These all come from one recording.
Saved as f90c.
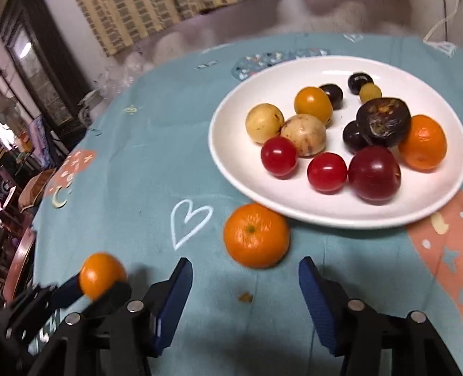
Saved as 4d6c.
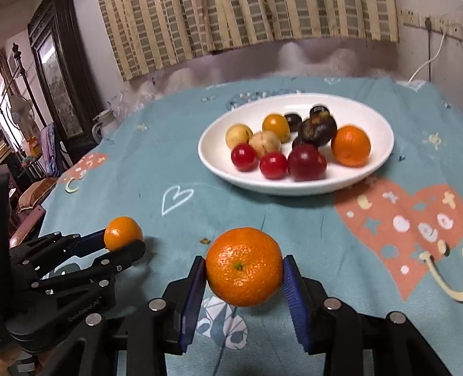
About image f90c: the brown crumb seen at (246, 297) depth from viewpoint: 14.1 centimetres
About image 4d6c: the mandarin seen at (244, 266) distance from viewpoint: 10.6 centimetres
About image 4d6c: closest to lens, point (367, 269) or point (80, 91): Point (367, 269)
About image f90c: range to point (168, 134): 30.4 centimetres
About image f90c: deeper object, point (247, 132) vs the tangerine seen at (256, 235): Point (247, 132)
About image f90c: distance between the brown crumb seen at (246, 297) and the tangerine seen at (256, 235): 4.6 centimetres
